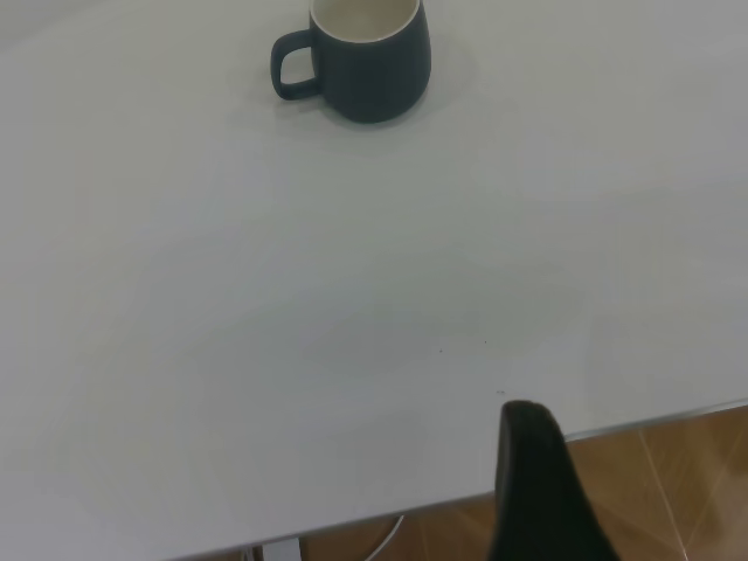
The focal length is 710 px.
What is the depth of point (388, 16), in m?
0.545
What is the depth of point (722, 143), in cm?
53.8
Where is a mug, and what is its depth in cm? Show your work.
Position in the image: (369, 46)
Edge pixels: (271, 61), (430, 61)
Size in pixels = 430 - 271 = 159 px
True size ~ 12.2 cm
Depth = focal length * true size / size in pixels = 710 * 12.2 / 159 = 54.5 cm
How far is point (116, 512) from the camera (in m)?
0.454
